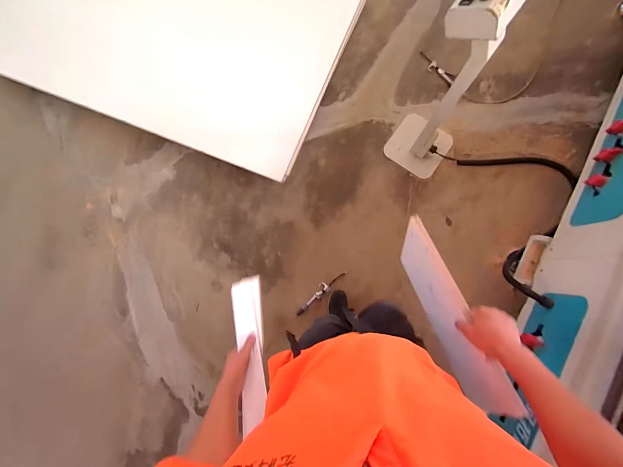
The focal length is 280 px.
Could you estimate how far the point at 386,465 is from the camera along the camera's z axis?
227 millimetres

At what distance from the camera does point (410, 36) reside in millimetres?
1550

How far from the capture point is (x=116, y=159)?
1618mm

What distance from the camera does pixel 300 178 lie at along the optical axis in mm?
1558

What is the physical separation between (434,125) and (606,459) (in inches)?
51.63

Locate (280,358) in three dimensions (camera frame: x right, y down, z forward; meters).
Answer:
(-0.067, 0.274, 0.615)

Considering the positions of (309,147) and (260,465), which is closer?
(260,465)

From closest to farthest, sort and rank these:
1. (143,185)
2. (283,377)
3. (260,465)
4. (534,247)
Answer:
(260,465)
(283,377)
(534,247)
(143,185)

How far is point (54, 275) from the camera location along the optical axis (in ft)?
5.174

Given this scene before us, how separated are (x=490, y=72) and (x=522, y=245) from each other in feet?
3.119

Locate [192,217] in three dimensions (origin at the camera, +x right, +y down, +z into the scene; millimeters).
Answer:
(-659, -90, 1563)

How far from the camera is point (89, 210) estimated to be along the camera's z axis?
1590 millimetres

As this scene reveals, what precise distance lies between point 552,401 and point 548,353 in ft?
3.032

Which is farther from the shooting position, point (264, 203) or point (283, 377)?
point (264, 203)

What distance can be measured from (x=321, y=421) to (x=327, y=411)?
0.052ft

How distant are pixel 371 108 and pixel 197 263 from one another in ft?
4.276

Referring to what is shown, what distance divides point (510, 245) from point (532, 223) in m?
0.176

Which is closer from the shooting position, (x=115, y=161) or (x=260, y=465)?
(x=260, y=465)

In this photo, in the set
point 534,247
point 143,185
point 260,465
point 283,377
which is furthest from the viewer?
point 143,185

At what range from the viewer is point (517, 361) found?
48.6 centimetres

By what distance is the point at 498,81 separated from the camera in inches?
60.07

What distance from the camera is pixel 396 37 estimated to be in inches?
61.68

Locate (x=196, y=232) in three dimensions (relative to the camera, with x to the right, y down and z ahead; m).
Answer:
(-0.641, -0.003, 1.563)
